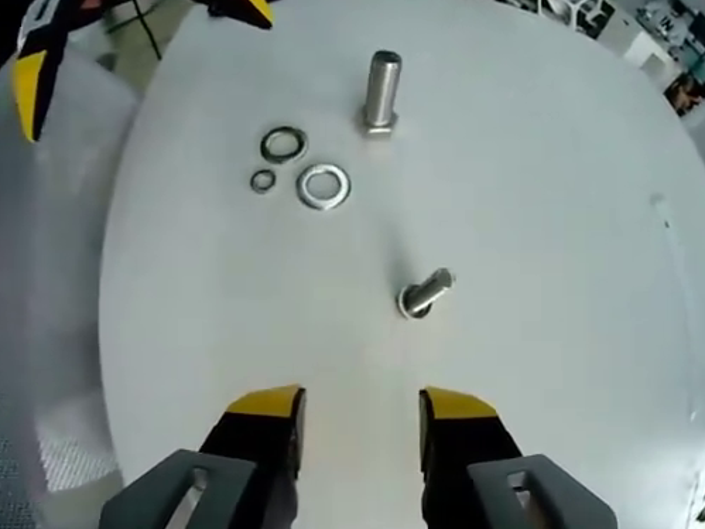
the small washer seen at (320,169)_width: 3 centimetres
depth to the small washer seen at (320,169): 20 centimetres
